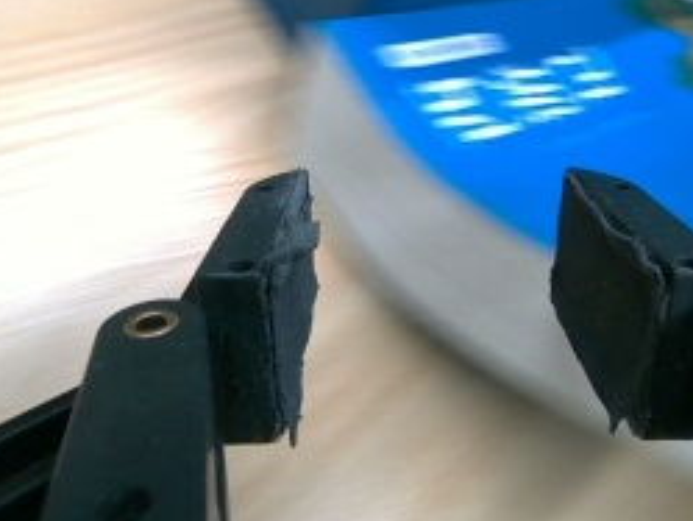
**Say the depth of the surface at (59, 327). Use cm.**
14.2 cm

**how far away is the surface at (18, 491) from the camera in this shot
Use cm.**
6.7 cm

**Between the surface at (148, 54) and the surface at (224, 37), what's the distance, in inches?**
1.0 in

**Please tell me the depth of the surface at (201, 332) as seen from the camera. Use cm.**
7.3 cm

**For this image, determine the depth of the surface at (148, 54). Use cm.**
18.4 cm

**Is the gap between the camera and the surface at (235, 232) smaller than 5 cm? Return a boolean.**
false

